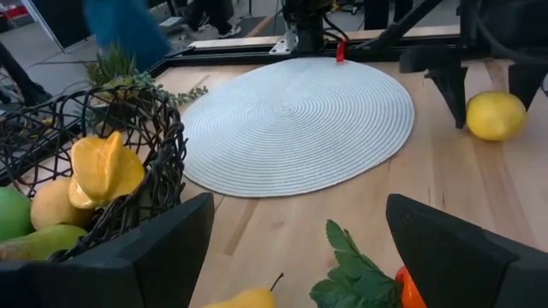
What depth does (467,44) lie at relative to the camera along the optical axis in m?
0.329

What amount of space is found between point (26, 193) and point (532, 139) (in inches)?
26.33

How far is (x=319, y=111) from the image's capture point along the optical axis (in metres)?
0.438

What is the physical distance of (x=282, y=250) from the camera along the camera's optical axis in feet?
0.938

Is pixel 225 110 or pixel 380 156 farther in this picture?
pixel 225 110

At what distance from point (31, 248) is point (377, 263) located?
0.290m

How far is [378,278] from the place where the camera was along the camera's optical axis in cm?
21.0

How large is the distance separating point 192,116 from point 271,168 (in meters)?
0.212

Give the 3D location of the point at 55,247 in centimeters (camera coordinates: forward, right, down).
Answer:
(23.3, -18.8, 7.7)

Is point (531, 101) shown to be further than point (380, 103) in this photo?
No

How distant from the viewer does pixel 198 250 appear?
0.296 feet

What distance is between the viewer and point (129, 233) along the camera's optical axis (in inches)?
2.77

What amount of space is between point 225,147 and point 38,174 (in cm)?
30.1

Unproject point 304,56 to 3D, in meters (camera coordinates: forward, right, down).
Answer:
(0.591, 0.060, -0.215)

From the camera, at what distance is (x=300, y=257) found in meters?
0.276

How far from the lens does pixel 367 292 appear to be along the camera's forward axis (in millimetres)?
211

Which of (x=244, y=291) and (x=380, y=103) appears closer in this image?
(x=244, y=291)
